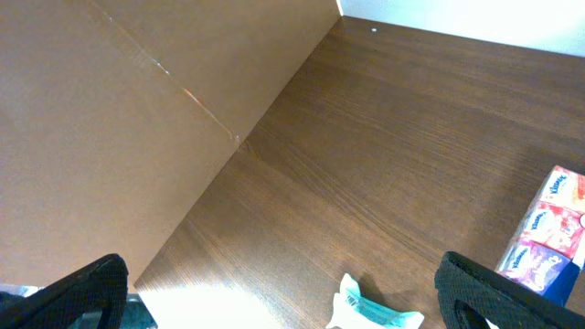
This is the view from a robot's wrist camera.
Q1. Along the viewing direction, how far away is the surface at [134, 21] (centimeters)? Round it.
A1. roughly 44 centimeters

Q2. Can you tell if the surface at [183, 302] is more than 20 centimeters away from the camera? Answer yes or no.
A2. yes

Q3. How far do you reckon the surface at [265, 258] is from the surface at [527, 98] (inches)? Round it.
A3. roughly 21 inches

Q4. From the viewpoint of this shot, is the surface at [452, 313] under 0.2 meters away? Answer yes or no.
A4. yes

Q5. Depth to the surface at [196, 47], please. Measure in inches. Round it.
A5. roughly 21 inches

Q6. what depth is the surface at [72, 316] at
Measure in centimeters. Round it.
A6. roughly 7 centimeters

